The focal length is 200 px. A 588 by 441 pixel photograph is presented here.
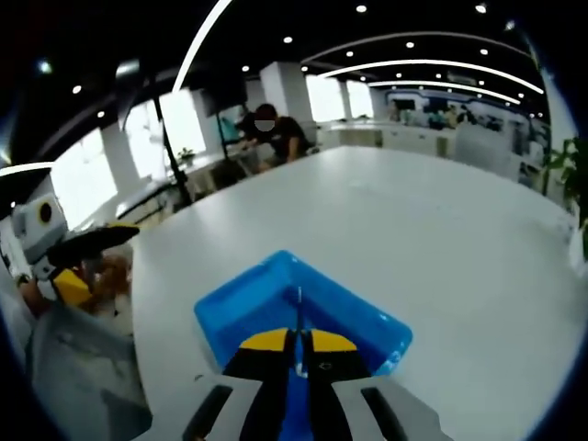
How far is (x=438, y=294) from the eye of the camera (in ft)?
0.595

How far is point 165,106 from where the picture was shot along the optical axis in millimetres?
2515

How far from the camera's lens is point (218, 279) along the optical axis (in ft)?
0.917

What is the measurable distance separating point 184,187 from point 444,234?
925 mm

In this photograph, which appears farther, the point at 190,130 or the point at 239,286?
the point at 190,130

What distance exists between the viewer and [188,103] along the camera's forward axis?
2.790 m

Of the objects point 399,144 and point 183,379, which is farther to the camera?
point 399,144

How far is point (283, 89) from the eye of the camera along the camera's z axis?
2848mm

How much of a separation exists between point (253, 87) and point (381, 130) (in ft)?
9.838

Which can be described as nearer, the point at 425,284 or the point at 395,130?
the point at 425,284

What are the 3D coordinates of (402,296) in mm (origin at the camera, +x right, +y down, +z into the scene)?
(125, 73, 197)

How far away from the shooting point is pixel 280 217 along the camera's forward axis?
0.416 m

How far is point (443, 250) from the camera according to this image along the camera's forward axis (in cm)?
23.8

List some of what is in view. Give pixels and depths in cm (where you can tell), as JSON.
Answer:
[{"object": "blue container", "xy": [267, 298], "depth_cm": 22.6}, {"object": "tweezers", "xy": [299, 313]}]

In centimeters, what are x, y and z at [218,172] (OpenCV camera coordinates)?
(-107.2, -84.4, 240.2)

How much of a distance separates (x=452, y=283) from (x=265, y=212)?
1.311ft

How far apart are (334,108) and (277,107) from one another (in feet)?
7.029

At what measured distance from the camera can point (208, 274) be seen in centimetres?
29.4
